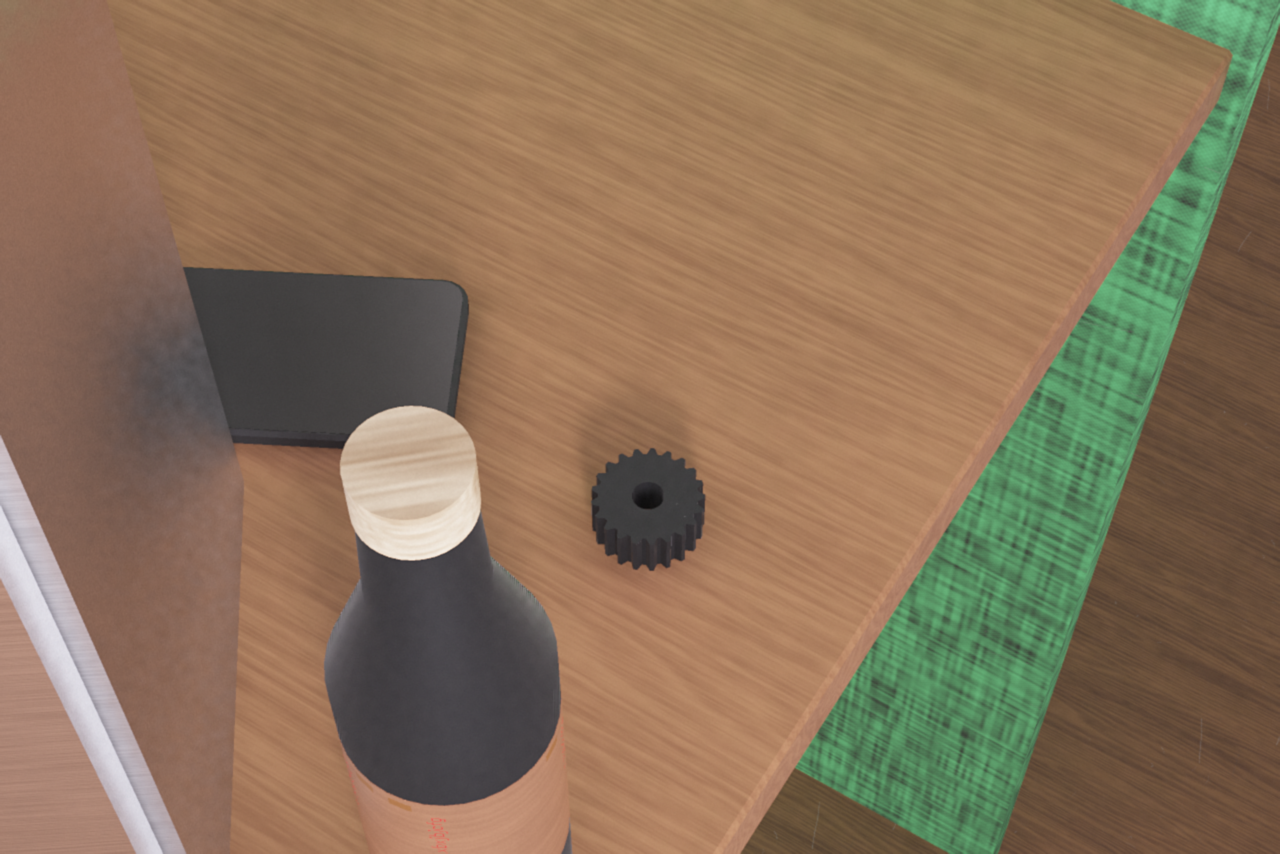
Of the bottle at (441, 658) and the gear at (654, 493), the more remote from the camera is the gear.
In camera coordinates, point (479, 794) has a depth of 56 centimeters.
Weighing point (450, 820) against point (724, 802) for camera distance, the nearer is point (450, 820).
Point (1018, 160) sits 83 centimeters from the camera.
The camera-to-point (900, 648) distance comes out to 137 centimeters.
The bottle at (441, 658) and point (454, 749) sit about 3 centimeters from each other.
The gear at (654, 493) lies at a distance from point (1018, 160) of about 21 centimeters.
